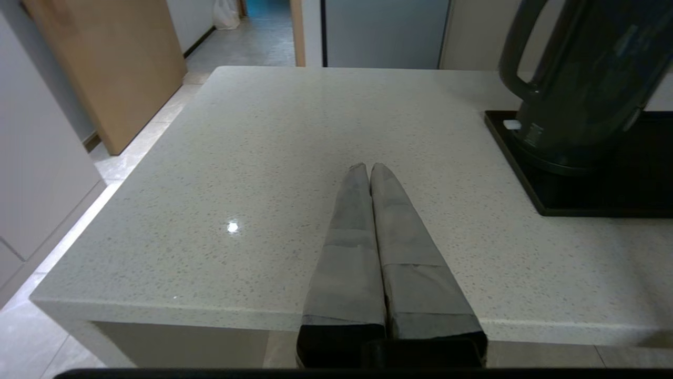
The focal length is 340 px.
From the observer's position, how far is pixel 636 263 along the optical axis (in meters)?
0.366

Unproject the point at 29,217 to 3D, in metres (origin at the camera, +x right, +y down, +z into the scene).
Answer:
(-1.304, 0.098, 1.432)

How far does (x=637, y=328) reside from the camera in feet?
1.036

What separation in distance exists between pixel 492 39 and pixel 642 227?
1660 mm

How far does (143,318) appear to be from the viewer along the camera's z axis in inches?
13.65

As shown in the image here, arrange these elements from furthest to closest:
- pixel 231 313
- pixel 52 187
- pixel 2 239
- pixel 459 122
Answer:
1. pixel 52 187
2. pixel 2 239
3. pixel 459 122
4. pixel 231 313

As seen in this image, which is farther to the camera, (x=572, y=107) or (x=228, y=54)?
(x=228, y=54)

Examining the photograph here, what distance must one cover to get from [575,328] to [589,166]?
244 mm

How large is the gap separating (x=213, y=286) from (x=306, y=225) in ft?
0.403

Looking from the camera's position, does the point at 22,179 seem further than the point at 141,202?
Yes

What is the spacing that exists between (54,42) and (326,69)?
161.8cm

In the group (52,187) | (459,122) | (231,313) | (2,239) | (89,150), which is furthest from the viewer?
(89,150)

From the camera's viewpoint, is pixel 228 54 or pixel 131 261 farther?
pixel 228 54

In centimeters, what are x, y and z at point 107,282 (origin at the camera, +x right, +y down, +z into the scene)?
(-24.2, 9.3, 35.6)

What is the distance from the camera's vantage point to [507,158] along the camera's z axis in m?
0.501

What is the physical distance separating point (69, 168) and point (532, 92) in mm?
1922

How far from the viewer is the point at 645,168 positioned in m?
0.474

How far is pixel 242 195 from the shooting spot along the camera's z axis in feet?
1.486

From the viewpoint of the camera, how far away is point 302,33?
74.97 inches

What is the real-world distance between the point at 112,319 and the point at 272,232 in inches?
7.30

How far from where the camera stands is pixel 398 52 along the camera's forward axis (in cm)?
186.3

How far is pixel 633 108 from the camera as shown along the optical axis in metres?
0.406

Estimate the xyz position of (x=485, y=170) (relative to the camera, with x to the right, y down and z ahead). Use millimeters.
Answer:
(212, -33, 489)
